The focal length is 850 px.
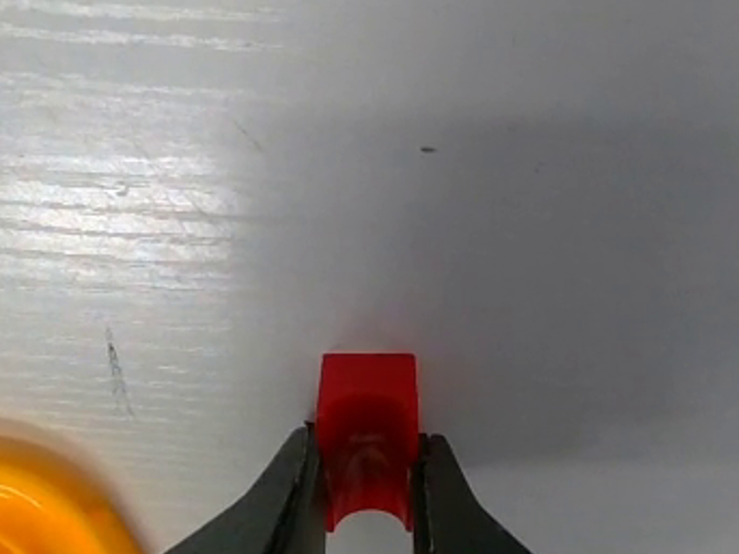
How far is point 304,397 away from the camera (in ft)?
0.478

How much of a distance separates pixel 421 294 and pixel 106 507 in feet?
0.237

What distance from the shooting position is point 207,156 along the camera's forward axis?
128 mm

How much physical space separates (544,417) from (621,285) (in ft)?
0.091

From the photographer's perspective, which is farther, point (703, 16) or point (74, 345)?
point (74, 345)

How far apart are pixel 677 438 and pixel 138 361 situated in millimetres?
96

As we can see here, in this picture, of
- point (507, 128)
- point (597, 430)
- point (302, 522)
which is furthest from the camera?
point (597, 430)

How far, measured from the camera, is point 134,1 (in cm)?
11.9

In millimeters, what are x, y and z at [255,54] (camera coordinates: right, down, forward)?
(-16, -31, 122)

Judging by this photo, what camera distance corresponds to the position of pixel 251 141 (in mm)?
127

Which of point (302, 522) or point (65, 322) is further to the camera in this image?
point (65, 322)

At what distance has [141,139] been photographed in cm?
12.7

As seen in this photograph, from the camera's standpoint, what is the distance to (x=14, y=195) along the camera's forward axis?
0.430ft

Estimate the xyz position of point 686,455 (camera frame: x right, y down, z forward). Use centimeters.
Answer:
(5.8, 3.3, 15.0)

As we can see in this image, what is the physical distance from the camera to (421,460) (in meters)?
0.125

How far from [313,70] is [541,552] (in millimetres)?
100

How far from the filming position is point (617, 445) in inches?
5.87

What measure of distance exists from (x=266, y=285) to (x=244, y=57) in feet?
0.116

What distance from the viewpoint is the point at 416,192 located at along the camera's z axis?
13.0 centimetres

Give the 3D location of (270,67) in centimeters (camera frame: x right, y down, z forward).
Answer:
(-1.4, -2.9, 12.2)

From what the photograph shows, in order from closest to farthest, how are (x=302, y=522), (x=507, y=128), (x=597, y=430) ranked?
1. (x=302, y=522)
2. (x=507, y=128)
3. (x=597, y=430)

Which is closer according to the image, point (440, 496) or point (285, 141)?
point (440, 496)
